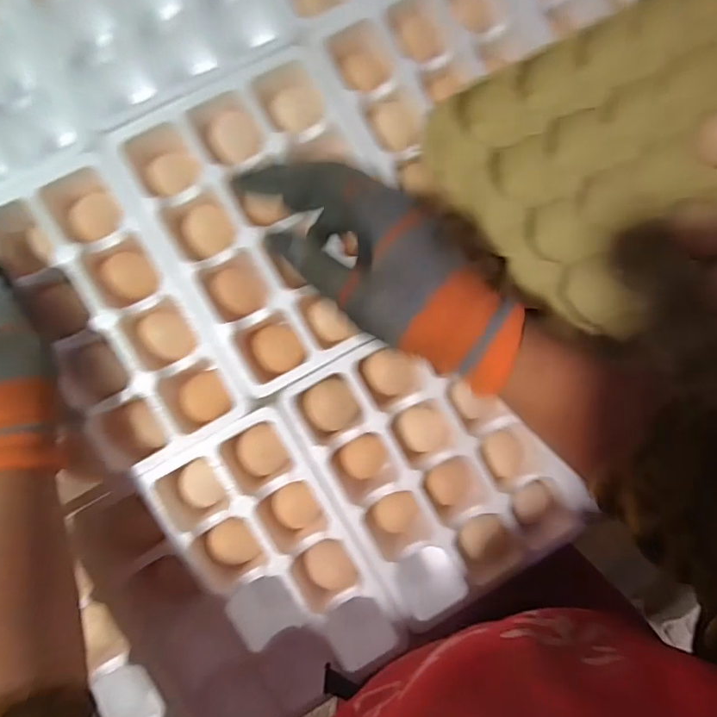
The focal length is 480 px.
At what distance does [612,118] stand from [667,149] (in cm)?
4.7

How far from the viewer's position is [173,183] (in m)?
0.43

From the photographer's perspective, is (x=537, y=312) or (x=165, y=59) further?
(x=165, y=59)

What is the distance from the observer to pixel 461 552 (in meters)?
0.43

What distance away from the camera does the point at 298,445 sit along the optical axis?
1.335ft

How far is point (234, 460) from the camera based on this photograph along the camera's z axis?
0.43 metres

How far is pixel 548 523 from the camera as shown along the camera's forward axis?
0.43 m

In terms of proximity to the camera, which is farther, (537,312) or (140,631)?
(140,631)

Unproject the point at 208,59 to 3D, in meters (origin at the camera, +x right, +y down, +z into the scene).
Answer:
(-0.126, -0.255, 0.428)

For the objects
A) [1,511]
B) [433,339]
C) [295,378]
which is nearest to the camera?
[433,339]

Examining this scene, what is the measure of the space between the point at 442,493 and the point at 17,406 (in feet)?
1.11

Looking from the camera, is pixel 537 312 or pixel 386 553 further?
pixel 386 553

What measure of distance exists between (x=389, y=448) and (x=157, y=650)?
250mm

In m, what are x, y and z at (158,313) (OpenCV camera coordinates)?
(-0.168, -0.038, 0.433)

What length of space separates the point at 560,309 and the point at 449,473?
18.5 cm

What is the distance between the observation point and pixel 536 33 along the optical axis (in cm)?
42.0

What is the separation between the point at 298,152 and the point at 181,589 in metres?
0.38

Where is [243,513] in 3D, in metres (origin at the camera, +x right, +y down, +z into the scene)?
(-0.093, 0.129, 0.411)

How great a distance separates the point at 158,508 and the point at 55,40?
1.266ft

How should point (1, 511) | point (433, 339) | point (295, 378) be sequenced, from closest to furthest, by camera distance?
point (433, 339)
point (1, 511)
point (295, 378)

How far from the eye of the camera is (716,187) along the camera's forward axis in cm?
34.9

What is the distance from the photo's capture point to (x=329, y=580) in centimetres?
43.8

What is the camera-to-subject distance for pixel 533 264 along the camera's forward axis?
0.34 m
